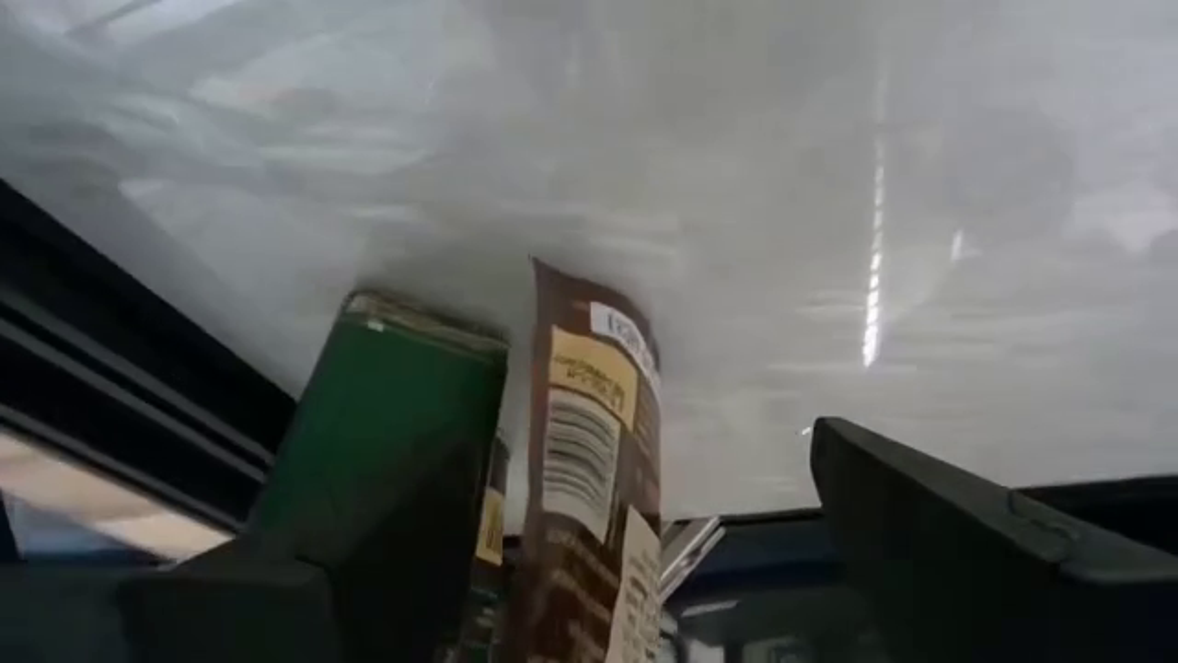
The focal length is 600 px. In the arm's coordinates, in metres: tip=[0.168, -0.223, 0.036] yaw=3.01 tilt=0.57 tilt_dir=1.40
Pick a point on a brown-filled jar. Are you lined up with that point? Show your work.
Brown-filled jar: at (589, 481)
Spot straight below the gripper: (642, 249)
Offset right in the picture ≈ -0.011 m
Offset up in the picture ≈ 0.000 m
Picture right, in the arm's axes = (cos(yaw), sin(yaw)) = (cos(3.01), sin(3.01)) = (-0.991, 0.131)
Picture up, in the arm's axes = (-sin(yaw), cos(yaw)) = (-0.131, -0.991)
Move = offset right × picture right + offset up × picture up = -0.011 × (-0.991, 0.131) + 0.000 × (-0.131, -0.991) = (0.011, -0.001) m
New position = tip + move = (0.168, -0.223) + (0.011, -0.001) = (0.179, -0.224) m
Distance to move = √(0.011² + (-0.001)²) = 0.011 m
Lined up (within 0.02 m)? 0.011 < 0.02, so yes
